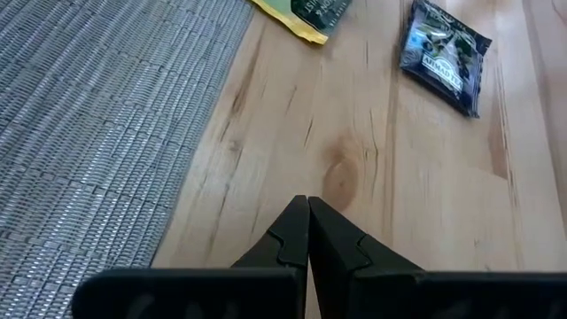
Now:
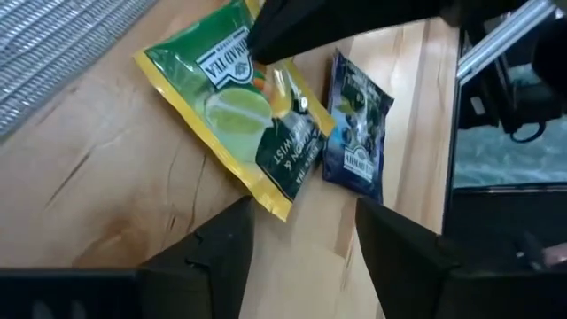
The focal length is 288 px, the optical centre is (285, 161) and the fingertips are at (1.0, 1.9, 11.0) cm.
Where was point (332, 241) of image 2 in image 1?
[488, 165]
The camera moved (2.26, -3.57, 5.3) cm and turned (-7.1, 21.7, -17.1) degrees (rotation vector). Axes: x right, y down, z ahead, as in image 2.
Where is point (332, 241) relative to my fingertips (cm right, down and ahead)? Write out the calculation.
Same point in image 1: (488, 165)
Lens distortion: small
Corrected for the turn = (488, 165) rotated by (7.1, -21.7, 17.1) degrees = (351, 167)
Parallax in y = 167 - 241 = -74 px
Pixels from centre = 167 - 161 = 6 px
Depth = (focal length · move down - pixels from centre · move ahead) / parallax = (288 · (-3.57) - 6 · 5.3) / (-74) = (-1028.16 - 31.8) / (-74) = -1059.96 / (-74) = 14.3 cm
Right of the camera = (x - centre x) · depth / focal length = (332 - 285) · 14.3 / 288 = 2.3 cm
Down from the camera = (y - centre y) · depth / focal length = (241 - 161) · 14.3 / 288 = 4.0 cm
Offset = (right, down, depth) - fingertips = (2.3, 4.0, 14.3) - (1.0, 1.9, 11.0) = (1.3, 2.1, 3.3) cm
Between the fingers? no
